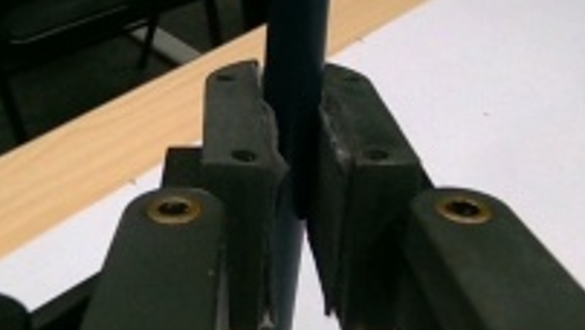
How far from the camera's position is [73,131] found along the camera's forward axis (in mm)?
417

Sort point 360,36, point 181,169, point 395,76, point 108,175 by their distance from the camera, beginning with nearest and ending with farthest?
point 181,169 < point 108,175 < point 395,76 < point 360,36

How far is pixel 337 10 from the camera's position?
547 mm

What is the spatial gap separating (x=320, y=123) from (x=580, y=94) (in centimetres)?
37.2

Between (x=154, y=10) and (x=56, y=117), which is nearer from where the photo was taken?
(x=154, y=10)

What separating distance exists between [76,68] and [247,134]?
1.628 meters

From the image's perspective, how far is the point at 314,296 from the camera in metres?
0.294

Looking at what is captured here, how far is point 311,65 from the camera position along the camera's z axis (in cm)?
9.1

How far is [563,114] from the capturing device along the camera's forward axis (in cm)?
40.0

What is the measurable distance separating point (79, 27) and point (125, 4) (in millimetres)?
92

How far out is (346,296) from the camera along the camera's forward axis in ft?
0.294

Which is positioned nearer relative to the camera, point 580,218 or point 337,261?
point 337,261

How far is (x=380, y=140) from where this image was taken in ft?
0.284

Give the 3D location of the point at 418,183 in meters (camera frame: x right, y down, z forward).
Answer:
(0.016, 0.002, 0.083)

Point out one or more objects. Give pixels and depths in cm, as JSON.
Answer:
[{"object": "thin brush", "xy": [293, 59], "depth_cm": 8.9}]

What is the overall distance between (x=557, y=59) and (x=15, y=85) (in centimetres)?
140.8

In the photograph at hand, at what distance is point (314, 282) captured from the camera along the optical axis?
0.300 meters

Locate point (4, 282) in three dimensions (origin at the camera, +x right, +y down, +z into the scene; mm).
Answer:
(-138, 56, 294)
